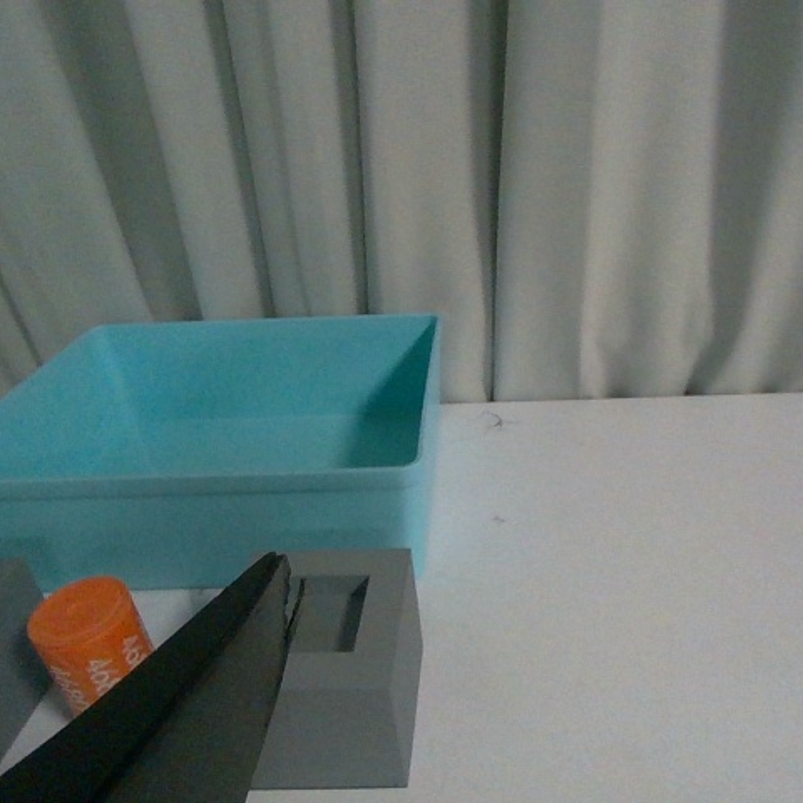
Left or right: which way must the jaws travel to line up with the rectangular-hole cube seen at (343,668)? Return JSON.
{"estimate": "left"}
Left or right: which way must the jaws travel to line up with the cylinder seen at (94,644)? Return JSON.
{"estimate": "left"}
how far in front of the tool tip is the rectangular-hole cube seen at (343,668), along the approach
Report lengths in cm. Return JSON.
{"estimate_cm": 12.3}
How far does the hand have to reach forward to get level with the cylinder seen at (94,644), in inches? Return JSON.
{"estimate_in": 5.5}
